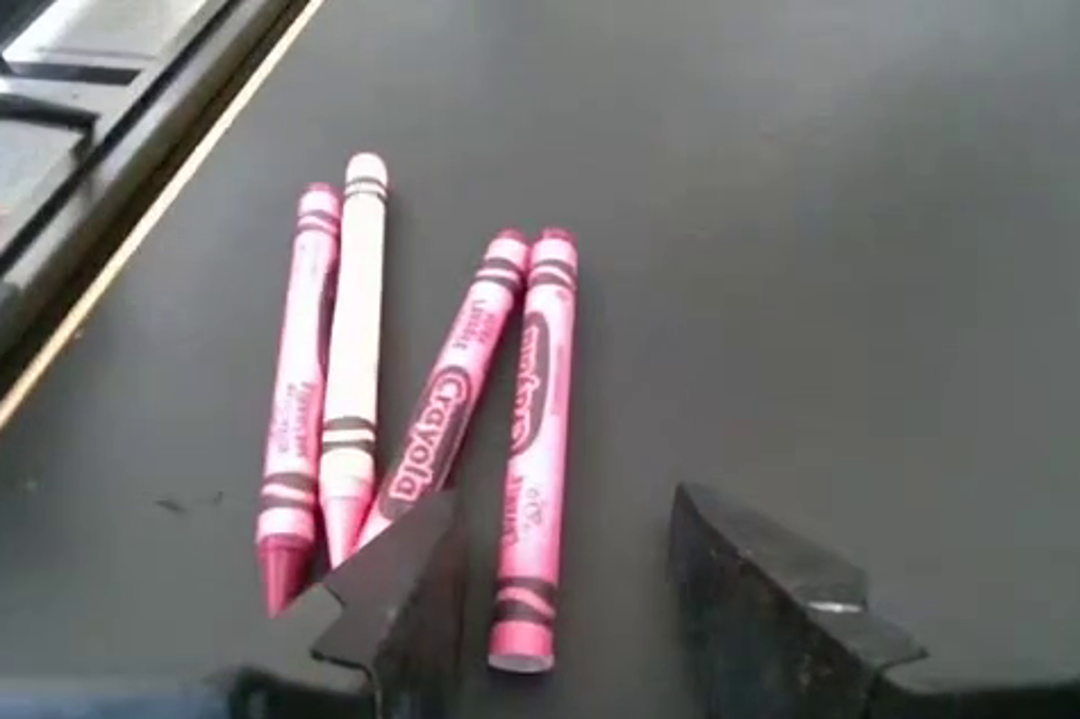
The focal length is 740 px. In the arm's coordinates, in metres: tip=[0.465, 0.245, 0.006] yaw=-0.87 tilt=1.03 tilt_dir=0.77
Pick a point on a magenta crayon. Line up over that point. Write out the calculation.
Magenta crayon: pixel (521, 635)
Where the gripper would land: (576, 535)
Offset right in the image ≈ -0.008 m
Offset up in the image ≈ -0.016 m
Image right, in the arm's axes = (cos(yaw), sin(yaw)) = (cos(-0.87), sin(-0.87)) = (0.645, -0.764)
Image up, in the arm's axes = (-sin(yaw), cos(yaw)) = (0.764, 0.645)
Move = offset right × image right + offset up × image up = -0.008 × (0.645, -0.764) + (-0.016) × (0.764, 0.645) = (-0.017, -0.004) m
Target = tip + move = (0.465, 0.245) + (-0.017, -0.004) = (0.448, 0.241) m
Length of the move = √((-0.017)² + (-0.004)²) = 0.017 m
Lined up already (within 0.02 m)? 0.017 < 0.02, so yes
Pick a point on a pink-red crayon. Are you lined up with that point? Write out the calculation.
Pink-red crayon: pixel (289, 469)
Where the gripper would land: (576, 535)
Offset right in the image ≈ -0.043 m
Offset up in the image ≈ 0.011 m
Image right, in the arm's axes = (cos(yaw), sin(yaw)) = (cos(-0.87), sin(-0.87)) = (0.645, -0.764)
Image up, in the arm's axes = (-sin(yaw), cos(yaw)) = (0.764, 0.645)
Move = offset right × image right + offset up × image up = -0.043 × (0.645, -0.764) + 0.011 × (0.764, 0.645) = (-0.019, 0.040) m
Target = tip + move = (0.465, 0.245) + (-0.019, 0.040) = (0.446, 0.285) m
Length of the move = √((-0.019)² + 0.040²) = 0.044 m
Lined up (within 0.02 m)? 0.044 ≥ 0.02, so no
